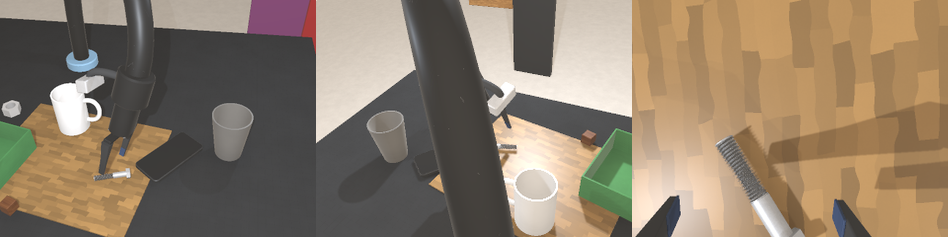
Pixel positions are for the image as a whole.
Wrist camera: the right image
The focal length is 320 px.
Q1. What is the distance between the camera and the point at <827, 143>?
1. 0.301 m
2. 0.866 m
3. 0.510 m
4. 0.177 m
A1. 4. 0.177 m

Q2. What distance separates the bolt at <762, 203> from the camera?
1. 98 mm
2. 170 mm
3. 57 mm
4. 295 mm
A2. 2. 170 mm

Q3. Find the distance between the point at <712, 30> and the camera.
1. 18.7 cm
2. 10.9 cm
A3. 1. 18.7 cm

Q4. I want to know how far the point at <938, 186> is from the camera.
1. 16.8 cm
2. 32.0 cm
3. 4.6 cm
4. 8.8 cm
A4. 1. 16.8 cm

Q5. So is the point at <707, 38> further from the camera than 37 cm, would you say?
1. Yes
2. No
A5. 2. No

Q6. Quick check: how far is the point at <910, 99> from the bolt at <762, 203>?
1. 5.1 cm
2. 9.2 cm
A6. 2. 9.2 cm

